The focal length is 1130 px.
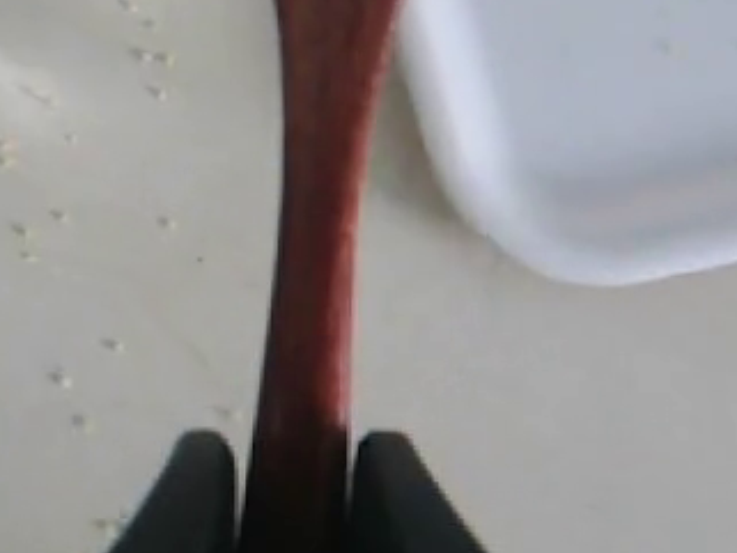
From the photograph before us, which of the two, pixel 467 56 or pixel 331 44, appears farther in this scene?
pixel 467 56

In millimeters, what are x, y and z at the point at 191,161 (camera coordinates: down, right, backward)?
(-21, -33, -208)

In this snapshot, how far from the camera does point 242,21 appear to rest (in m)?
0.21

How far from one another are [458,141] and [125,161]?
6.2 cm

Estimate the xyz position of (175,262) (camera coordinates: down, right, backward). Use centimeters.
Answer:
(-0.3, -3.5, -20.5)

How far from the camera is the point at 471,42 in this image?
0.22 m

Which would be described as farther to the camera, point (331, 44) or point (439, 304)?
point (439, 304)

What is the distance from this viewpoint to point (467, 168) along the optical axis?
211 millimetres

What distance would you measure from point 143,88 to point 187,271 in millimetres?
36

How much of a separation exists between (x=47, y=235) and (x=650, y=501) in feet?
0.40

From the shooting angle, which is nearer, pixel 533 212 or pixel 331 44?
pixel 331 44

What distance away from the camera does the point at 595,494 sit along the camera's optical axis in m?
0.21

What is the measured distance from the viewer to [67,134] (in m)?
0.20

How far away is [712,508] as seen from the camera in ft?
0.71

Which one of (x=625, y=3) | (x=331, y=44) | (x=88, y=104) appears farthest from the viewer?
(x=625, y=3)

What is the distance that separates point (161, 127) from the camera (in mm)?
208

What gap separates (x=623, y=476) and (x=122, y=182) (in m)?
0.11

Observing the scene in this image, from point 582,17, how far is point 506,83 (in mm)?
21

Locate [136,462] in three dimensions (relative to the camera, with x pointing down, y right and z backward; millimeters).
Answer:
(33, -41, -199)

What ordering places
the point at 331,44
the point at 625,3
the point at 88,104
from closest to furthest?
the point at 331,44, the point at 88,104, the point at 625,3

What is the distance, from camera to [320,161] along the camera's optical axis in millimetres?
101

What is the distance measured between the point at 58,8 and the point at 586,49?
0.336ft

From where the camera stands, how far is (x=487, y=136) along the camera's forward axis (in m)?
0.21
